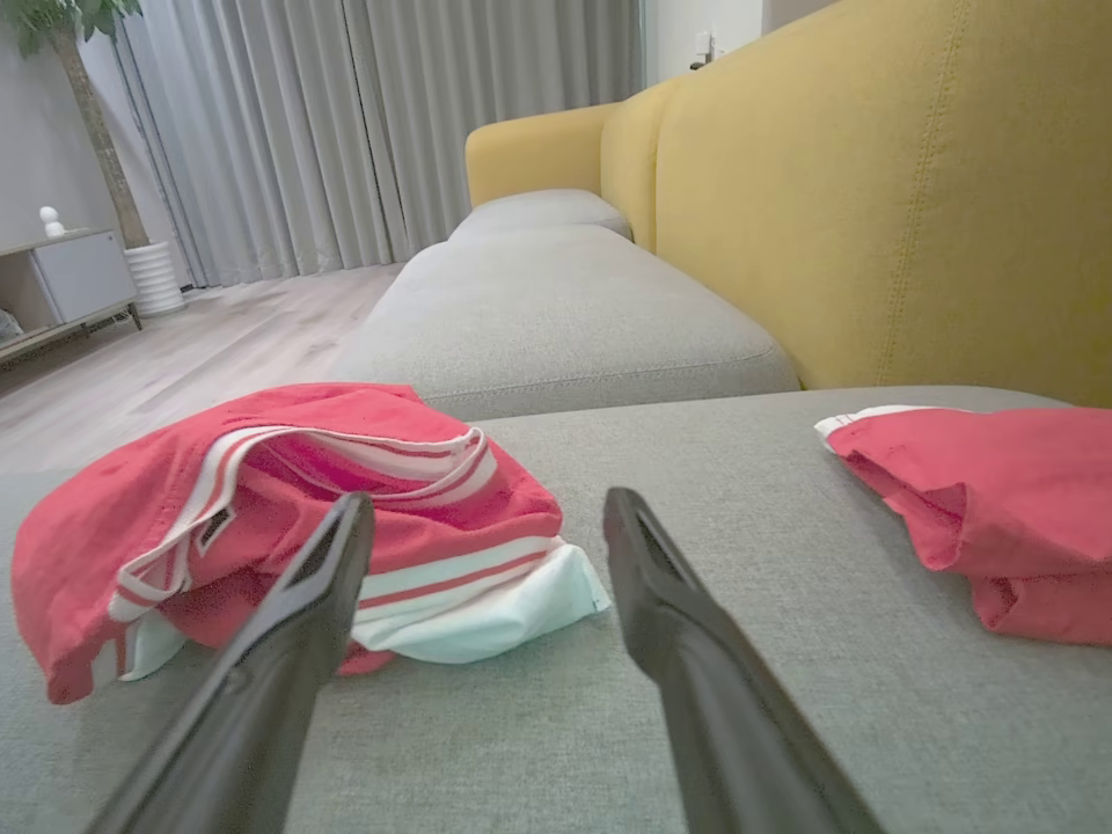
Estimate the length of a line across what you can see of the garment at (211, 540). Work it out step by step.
Actual size ≈ 20.9 cm
Opposite edges: (13, 561), (558, 505)
Apparent size = sqrt((558 - 13)^2 + (561 - 505)^2) = 548 px
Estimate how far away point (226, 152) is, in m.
3.32
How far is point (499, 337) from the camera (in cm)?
67.4
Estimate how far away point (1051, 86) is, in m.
0.40
